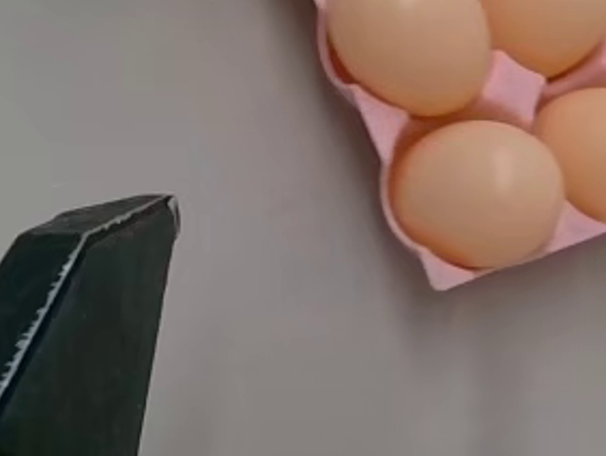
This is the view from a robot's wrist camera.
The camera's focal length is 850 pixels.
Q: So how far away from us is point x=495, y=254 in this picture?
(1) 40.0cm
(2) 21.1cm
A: (2) 21.1cm
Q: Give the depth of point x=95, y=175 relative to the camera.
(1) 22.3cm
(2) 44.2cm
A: (1) 22.3cm
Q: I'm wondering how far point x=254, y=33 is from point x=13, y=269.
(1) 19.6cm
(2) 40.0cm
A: (1) 19.6cm
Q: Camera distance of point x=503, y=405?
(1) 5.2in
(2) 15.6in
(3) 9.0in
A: (3) 9.0in
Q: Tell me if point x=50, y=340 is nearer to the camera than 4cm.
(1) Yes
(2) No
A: (2) No
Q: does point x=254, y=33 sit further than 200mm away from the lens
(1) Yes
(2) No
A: (1) Yes
